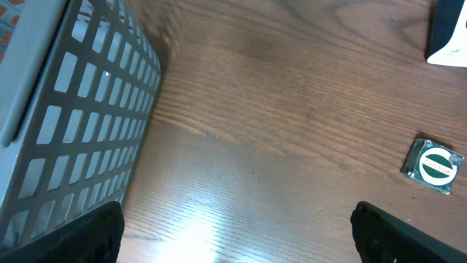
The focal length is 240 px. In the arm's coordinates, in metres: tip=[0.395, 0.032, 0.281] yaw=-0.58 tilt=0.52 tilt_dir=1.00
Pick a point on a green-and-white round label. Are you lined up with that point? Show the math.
Green-and-white round label: pixel (438, 171)
Where the gripper would land: (234, 164)
Offset right in the picture ≈ 0.307 m
Offset up in the picture ≈ -0.005 m
Picture right, in the arm's axes = (cos(yaw), sin(yaw)) = (cos(-0.58), sin(-0.58)) = (0.836, -0.548)
Picture up, in the arm's axes = (-sin(yaw), cos(yaw)) = (0.548, 0.836)
Move = offset right × picture right + offset up × picture up = 0.307 × (0.836, -0.548) + (-0.005) × (0.548, 0.836) = (0.254, -0.172) m
Goal = tip + move = (0.395, 0.032) + (0.254, -0.172) = (0.649, -0.140) m
Distance to move = √(0.254² + (-0.172)²) = 0.307 m
Lined up (within 0.02 m)? 0.307 ≥ 0.02, so no
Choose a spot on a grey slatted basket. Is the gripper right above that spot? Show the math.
Grey slatted basket: pixel (76, 120)
Where the gripper would land: (234, 164)
Offset right in the picture ≈ -0.124 m
Offset up in the picture ≈ 0.047 m
Picture right, in the arm's axes = (cos(yaw), sin(yaw)) = (cos(-0.58), sin(-0.58)) = (0.836, -0.548)
Picture up, in the arm's axes = (-sin(yaw), cos(yaw)) = (0.548, 0.836)
Move = offset right × picture right + offset up × picture up = -0.124 × (0.836, -0.548) + 0.047 × (0.548, 0.836) = (-0.078, 0.107) m
Goal = tip + move = (0.395, 0.032) + (-0.078, 0.107) = (0.317, 0.139) m
Distance to move = √((-0.078)² + 0.107²) = 0.132 m
Lined up (within 0.02 m)? 0.132 ≥ 0.02, so no
